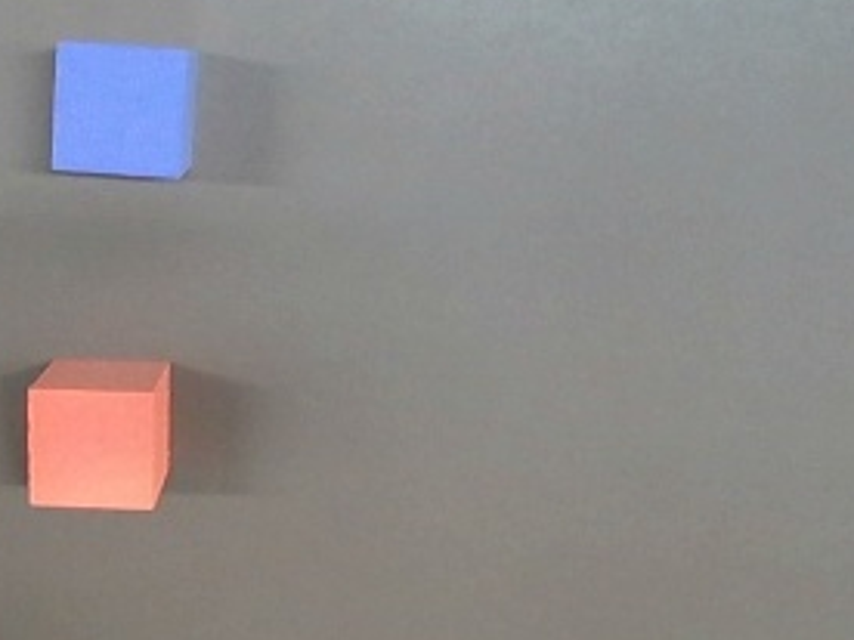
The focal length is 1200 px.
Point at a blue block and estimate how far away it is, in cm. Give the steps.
Location: (125, 97)
Edge pixels: (53, 106), (192, 114)
Size in the image = √((192 - 53)² + (114 - 106)²) = 139 px
Actual size ≈ 6.4 cm
Depth = focal length × actual size / size in the image = 1200 × 6.4 / 139 = 55.3 cm
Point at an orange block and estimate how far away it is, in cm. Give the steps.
Location: (97, 412)
Edge pixels: (29, 434), (168, 434)
Size in the image = 168 - 29 = 139 px
Actual size ≈ 6.7 cm
Depth = focal length × actual size / size in the image = 1200 × 6.7 / 139 = 57.8 cm
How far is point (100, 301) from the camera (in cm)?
63.2
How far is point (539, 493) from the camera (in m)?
0.646
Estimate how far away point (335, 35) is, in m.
0.605
